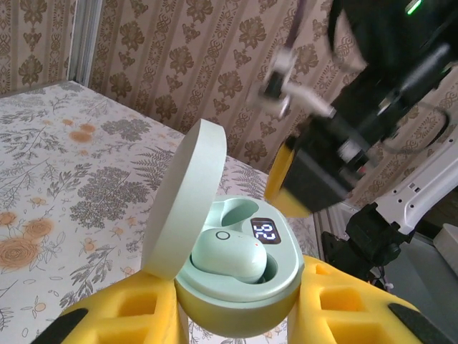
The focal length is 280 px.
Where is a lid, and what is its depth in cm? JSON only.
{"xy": [187, 193], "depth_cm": 6.1}
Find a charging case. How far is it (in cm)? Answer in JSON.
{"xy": [232, 308], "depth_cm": 6.6}
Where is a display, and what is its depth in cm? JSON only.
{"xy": [265, 229], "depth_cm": 9.3}
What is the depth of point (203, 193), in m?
0.06
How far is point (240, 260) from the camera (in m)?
0.07
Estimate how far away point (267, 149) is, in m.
0.79
